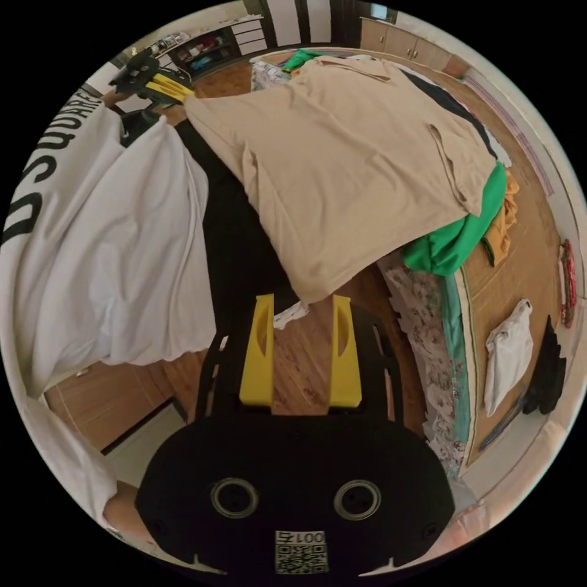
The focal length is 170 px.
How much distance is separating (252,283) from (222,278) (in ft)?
0.12

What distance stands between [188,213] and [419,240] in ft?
1.24

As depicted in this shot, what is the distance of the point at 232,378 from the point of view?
6.6 centimetres

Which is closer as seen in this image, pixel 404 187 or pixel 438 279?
pixel 404 187

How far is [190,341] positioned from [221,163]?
0.843 ft

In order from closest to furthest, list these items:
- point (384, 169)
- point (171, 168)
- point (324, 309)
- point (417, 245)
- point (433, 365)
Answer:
1. point (171, 168)
2. point (384, 169)
3. point (417, 245)
4. point (433, 365)
5. point (324, 309)

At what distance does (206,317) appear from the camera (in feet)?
0.65

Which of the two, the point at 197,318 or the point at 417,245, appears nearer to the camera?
the point at 197,318

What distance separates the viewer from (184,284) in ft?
0.56

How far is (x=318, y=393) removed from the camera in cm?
89.3

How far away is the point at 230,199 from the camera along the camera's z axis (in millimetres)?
191

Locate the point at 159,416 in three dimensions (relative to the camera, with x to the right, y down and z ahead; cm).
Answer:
(-98.1, 84.1, 82.6)

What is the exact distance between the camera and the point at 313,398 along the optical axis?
90.0cm

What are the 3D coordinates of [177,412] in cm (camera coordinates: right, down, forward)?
(-82.7, 79.0, 87.4)

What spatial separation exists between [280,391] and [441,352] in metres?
0.82

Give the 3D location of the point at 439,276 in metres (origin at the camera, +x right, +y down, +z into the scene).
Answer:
(0.330, -0.054, 0.307)

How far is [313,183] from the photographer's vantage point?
0.20m

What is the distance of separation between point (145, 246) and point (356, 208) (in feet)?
0.82

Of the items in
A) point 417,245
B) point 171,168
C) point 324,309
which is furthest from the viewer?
point 324,309

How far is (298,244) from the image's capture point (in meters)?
0.20

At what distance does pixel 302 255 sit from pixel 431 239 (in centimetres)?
25.5

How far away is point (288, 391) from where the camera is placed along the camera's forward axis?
89.8cm
